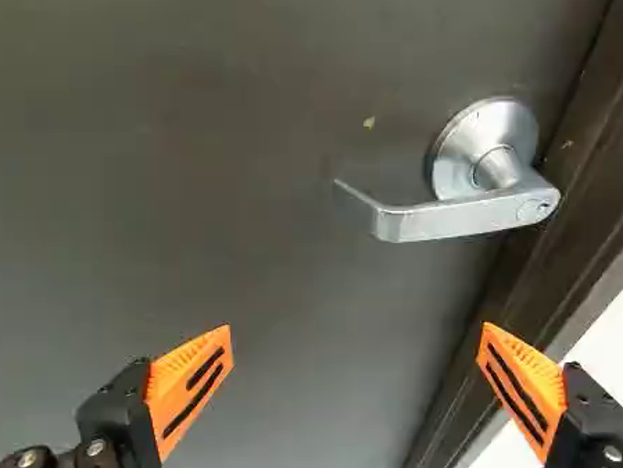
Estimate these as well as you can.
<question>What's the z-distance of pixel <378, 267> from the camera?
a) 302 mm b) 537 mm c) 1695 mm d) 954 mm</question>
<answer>a)</answer>
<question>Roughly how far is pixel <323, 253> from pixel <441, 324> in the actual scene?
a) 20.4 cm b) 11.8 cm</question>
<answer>a)</answer>
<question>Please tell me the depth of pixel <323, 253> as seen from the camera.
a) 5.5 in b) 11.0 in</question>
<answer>b)</answer>
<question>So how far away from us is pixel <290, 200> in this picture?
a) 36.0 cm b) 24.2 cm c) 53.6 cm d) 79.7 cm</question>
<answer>b)</answer>
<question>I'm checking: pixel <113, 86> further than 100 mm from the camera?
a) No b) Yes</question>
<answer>b)</answer>
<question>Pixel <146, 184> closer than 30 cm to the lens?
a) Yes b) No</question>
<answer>a)</answer>
